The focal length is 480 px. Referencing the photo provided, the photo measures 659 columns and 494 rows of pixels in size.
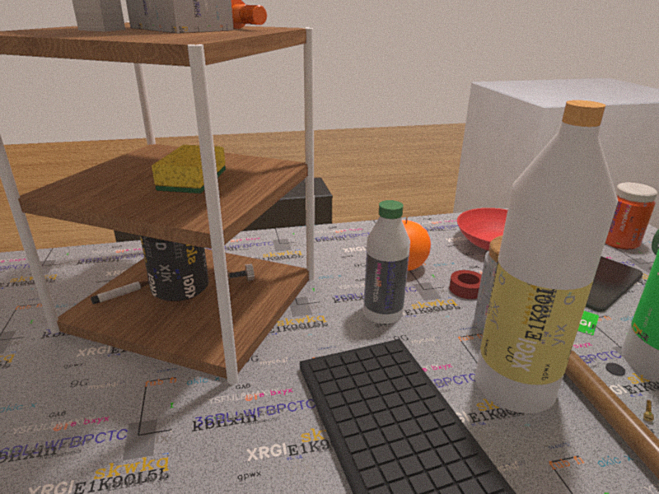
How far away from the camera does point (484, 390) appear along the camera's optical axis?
1.733ft

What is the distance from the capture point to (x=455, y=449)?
45.0 cm

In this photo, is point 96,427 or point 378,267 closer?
point 96,427

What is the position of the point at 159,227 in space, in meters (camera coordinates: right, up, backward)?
(-0.170, 0.019, -0.481)

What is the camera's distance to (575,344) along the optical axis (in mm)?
608

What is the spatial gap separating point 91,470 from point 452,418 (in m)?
0.35

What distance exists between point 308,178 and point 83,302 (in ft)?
1.14

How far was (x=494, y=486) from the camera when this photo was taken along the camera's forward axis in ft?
1.36

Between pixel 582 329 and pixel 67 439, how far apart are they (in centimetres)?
61.8

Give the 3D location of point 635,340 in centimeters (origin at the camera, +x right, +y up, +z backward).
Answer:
(35.9, -11.0, -56.4)

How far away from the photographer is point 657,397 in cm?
53.0

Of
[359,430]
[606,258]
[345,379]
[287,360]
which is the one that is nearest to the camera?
[359,430]

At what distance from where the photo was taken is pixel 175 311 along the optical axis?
63.5cm

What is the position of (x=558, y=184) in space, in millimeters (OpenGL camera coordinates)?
(193, 52, -405)

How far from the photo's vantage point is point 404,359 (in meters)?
0.56

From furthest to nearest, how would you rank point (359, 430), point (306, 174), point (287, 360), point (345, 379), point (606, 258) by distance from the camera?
point (606, 258)
point (306, 174)
point (287, 360)
point (345, 379)
point (359, 430)

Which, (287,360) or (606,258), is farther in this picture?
(606,258)

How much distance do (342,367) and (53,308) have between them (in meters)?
0.37

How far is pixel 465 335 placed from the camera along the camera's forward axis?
0.62 m

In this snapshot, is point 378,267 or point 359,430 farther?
point 378,267

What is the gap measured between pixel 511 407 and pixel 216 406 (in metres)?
0.31

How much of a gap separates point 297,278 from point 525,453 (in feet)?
1.23

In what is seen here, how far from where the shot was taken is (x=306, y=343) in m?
0.60
